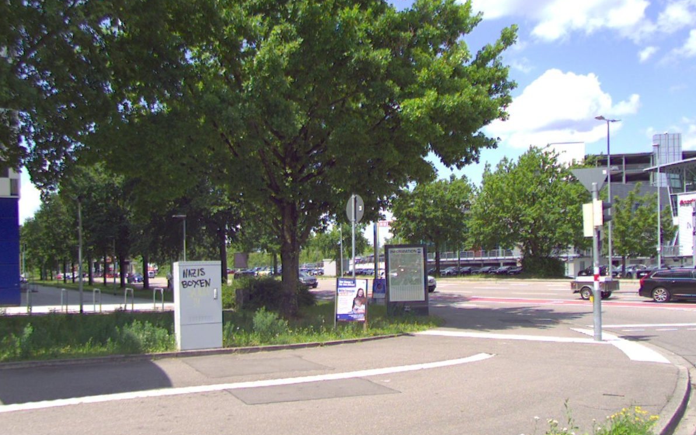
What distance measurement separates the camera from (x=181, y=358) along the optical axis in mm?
8686

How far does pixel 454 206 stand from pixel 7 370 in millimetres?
63653

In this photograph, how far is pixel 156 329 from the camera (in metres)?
10.9

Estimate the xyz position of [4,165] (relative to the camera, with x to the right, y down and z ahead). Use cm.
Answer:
(-965, -145, 1536)

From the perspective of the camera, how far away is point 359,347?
34.5 ft

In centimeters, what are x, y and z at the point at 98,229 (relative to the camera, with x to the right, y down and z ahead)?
(-2225, 95, 4963)

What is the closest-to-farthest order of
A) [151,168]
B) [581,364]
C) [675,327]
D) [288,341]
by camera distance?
[581,364] < [288,341] < [151,168] < [675,327]

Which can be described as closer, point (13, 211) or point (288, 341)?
point (288, 341)

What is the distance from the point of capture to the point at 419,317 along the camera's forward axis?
1733cm

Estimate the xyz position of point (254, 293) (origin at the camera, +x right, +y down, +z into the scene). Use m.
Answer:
(-3.85, 3.01, 23.34)

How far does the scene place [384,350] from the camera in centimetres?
1021

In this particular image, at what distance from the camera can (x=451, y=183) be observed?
216 ft

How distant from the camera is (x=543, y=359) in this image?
9.54 m

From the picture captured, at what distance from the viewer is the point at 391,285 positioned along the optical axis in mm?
19592

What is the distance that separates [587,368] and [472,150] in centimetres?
1074

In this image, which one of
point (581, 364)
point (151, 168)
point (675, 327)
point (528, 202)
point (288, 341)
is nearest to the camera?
point (581, 364)

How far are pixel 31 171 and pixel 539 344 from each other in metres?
11.6

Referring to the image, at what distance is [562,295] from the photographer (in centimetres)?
3078

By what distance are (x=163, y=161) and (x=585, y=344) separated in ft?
34.7

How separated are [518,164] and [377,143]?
147 feet

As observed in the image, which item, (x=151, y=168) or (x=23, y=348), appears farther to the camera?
(x=151, y=168)

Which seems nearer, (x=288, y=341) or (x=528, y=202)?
(x=288, y=341)

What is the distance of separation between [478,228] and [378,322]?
46.3m
